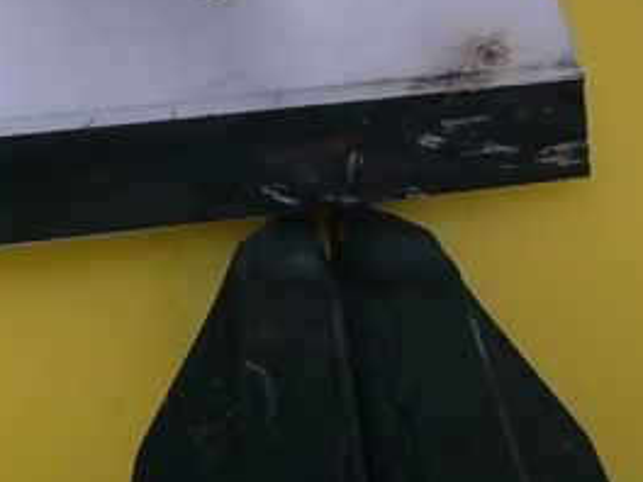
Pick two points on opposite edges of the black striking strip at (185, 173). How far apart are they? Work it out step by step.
Actual size ≈ 1.1 cm
Edge pixels: (179, 119), (191, 223)
Size in the image = √((191 − 179)² + (223 − 119)²) = 105 px
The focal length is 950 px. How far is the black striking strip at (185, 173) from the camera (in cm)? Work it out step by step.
Distance = focal length × actual size / size in the image = 950 × 1.1 / 105 = 10.0 cm
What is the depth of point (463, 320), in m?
0.077
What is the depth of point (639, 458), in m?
0.093
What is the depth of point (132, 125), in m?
0.095
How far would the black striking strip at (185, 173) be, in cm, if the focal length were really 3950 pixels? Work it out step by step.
Distance = focal length × actual size / size in the image = 3950 × 1.1 / 105 = 41.4 cm
